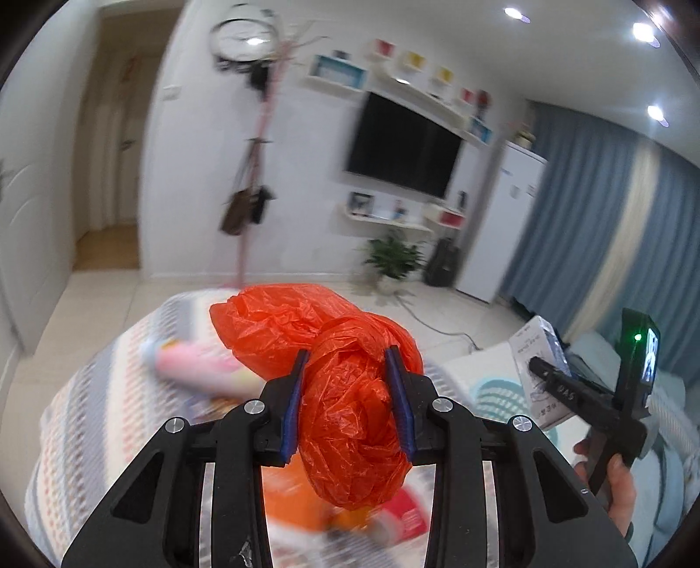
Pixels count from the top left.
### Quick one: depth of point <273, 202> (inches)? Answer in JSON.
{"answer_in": 67.0}

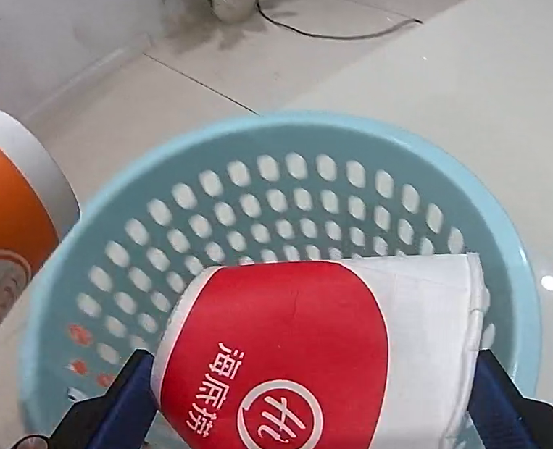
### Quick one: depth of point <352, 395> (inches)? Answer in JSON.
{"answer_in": 4.0}

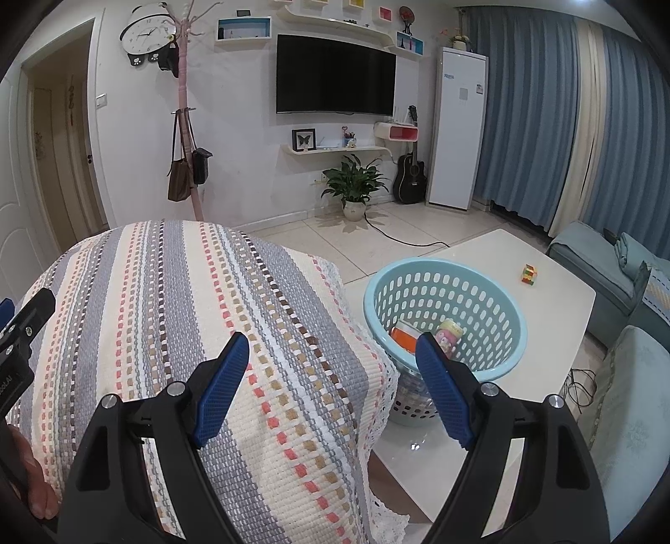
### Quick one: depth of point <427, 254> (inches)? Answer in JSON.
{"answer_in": 68.5}

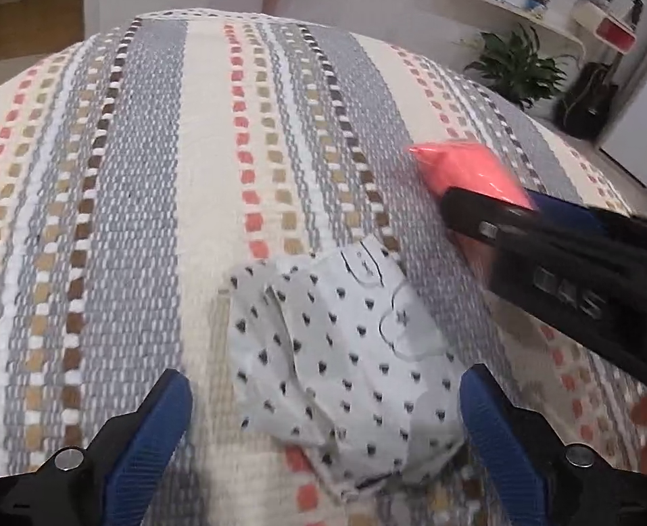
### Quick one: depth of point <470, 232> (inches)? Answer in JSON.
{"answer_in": 6.6}

